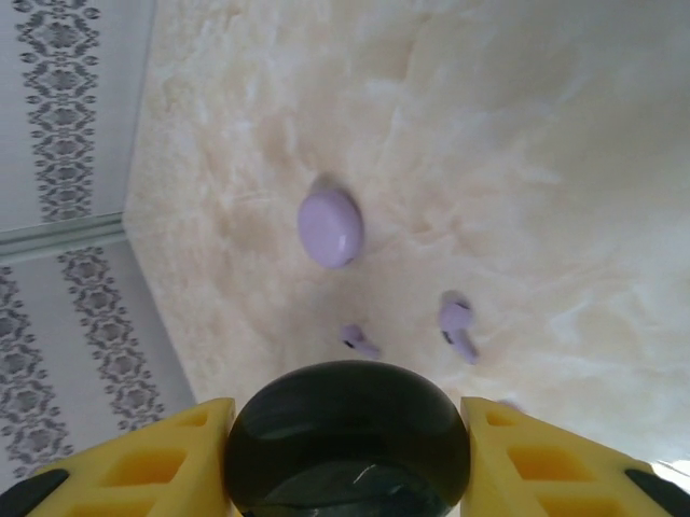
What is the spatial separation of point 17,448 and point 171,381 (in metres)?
0.22

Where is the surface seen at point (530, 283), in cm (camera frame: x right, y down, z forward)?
(8.2, 0.9, 18.6)

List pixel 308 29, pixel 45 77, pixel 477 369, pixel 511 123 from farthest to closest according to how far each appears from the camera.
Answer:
pixel 45 77
pixel 308 29
pixel 477 369
pixel 511 123

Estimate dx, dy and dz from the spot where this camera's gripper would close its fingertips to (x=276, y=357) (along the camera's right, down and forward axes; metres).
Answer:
(-0.065, 0.053, 0.307)

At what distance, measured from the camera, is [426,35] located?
0.19m

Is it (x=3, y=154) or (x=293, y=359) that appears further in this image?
(x=3, y=154)

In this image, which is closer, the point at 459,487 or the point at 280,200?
the point at 459,487

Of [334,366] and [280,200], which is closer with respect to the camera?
[334,366]

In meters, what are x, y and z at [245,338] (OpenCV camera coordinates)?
(-0.105, 0.080, 0.446)

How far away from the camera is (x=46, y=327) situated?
2.183ft

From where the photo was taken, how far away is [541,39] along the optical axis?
0.16 meters

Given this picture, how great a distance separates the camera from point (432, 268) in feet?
0.74

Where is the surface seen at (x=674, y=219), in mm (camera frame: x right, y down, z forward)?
(110, -15, 141)

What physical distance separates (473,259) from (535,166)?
0.05 m

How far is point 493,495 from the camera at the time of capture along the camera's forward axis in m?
0.07

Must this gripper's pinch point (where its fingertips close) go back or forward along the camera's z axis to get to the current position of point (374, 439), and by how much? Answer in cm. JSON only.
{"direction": "back", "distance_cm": 2.2}

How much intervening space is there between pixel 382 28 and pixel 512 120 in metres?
0.09

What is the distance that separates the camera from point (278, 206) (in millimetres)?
327

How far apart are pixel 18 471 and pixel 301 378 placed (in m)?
0.72

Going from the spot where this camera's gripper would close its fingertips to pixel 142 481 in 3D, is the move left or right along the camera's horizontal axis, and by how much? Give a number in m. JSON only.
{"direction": "left", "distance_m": 0.035}

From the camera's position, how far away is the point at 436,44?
0.19 metres

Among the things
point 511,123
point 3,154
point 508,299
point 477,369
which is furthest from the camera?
point 3,154

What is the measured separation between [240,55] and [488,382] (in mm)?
280

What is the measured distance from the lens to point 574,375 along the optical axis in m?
0.18

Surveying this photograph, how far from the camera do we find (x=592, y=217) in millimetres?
160

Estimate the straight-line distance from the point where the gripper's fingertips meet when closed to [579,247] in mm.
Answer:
125
